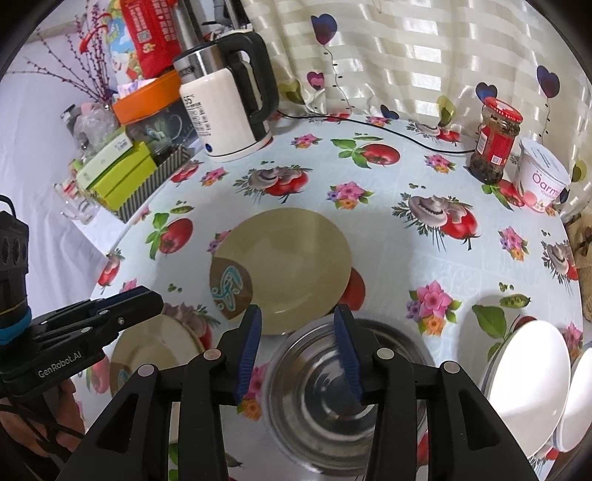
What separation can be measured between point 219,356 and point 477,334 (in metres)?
0.23

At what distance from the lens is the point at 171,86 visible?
360 millimetres

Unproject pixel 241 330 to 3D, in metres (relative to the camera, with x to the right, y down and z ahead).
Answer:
(-0.024, 0.035, 0.095)

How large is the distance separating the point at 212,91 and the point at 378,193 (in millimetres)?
308

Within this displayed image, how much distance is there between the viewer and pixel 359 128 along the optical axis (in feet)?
1.28

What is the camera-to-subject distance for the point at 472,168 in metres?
0.27

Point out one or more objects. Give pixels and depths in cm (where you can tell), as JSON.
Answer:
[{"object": "red-lidded jar", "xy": [495, 144]}, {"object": "large beige plate", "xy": [292, 259], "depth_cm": 24.5}, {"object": "smaller beige plate", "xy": [155, 352], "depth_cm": 20.8}, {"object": "white kettle", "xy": [229, 107], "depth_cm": 32.0}, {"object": "yoghurt tub", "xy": [540, 178]}, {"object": "steel bowl", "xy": [333, 400], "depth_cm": 16.1}]

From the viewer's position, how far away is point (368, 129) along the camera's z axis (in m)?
0.39

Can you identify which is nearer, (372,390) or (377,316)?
(372,390)

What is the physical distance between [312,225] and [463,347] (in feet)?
0.68

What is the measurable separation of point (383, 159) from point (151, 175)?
0.46 m

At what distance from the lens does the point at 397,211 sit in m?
0.26

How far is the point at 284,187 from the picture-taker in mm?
321

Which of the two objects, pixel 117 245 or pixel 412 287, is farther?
pixel 117 245

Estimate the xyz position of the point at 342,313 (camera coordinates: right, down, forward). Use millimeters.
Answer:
(23, 31, 109)

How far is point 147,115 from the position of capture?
393 millimetres

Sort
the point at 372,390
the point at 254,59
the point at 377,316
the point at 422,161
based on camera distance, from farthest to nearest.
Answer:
the point at 422,161
the point at 254,59
the point at 377,316
the point at 372,390

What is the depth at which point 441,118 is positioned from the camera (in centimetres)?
33.0
